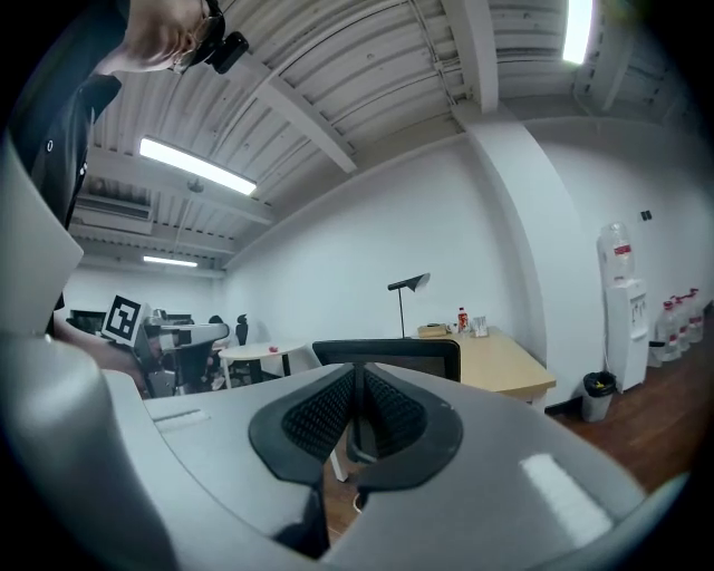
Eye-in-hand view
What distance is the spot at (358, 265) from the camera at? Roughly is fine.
Somewhere near 1.9 meters.
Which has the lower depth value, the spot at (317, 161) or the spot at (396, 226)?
The spot at (396, 226) is closer to the camera.
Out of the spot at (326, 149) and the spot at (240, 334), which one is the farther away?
I'd go with the spot at (240, 334).
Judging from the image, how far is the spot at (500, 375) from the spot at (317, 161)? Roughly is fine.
Roughly 2.8 meters.
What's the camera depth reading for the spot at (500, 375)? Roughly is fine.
The camera is 0.5 meters from the spot at (500, 375).
